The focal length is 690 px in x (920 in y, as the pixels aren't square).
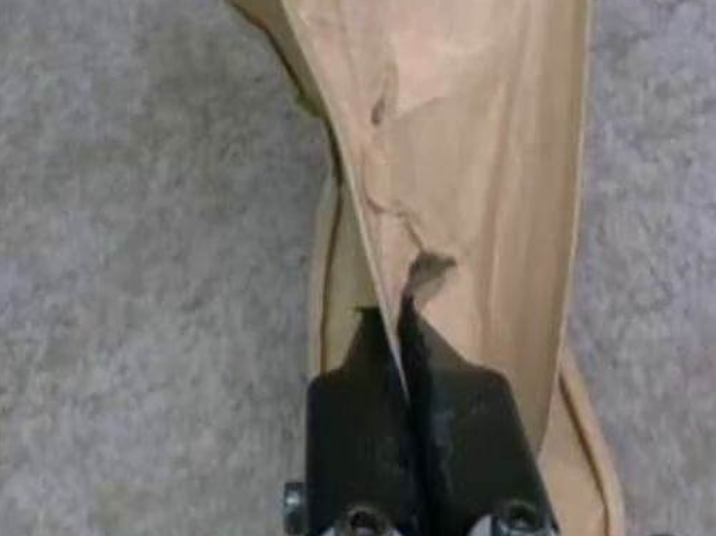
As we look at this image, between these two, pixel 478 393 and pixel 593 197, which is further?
pixel 593 197

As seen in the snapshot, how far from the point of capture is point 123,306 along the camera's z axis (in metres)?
0.235

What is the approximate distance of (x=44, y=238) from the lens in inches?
10.28

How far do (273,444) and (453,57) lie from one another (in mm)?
96

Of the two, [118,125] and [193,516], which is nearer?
[193,516]

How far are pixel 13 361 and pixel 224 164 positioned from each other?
0.092 meters

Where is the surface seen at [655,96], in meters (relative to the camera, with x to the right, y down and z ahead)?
(0.098, -0.042, 0.236)

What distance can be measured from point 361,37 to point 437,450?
2.71 inches

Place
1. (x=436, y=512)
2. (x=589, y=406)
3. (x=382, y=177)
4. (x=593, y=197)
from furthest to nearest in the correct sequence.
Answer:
(x=593, y=197) → (x=589, y=406) → (x=382, y=177) → (x=436, y=512)

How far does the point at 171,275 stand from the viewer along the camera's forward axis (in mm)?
239

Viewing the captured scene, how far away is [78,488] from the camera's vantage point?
201 mm

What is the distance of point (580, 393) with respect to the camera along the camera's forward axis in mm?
176

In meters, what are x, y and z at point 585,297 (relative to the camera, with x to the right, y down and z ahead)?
(0.065, 0.007, 0.202)

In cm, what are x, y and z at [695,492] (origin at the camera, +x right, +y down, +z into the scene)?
(8.2, 4.1, 16.7)

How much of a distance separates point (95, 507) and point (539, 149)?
14.4 centimetres

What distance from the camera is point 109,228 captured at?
0.257m

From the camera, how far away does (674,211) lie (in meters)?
0.211

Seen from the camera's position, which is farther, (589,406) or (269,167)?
(269,167)

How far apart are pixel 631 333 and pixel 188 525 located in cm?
13.0

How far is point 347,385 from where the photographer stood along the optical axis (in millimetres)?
121

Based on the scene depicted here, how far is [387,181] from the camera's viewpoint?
145 mm

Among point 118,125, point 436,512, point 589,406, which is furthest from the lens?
point 118,125
